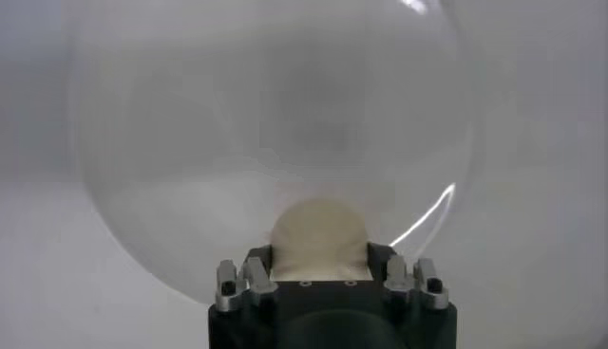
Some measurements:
Operator: Does pixel (191, 326) sit beyond the 600 millimetres mark from the camera? (Y/N)
Robot: N.
Operator: Hey, which is nearer the camera, pixel (533, 122) or pixel (322, 79)?
Robot: Pixel (322, 79).
Operator: Distance of pixel (544, 197) from camera < 700 millimetres? (Y/N)
Robot: Y.
Operator: How far would I have to move to get from pixel (533, 122) to pixel (544, 197) in a straight line, in mm? Roughly is fine. Spell it out.
Robot: Seventy-nine millimetres.
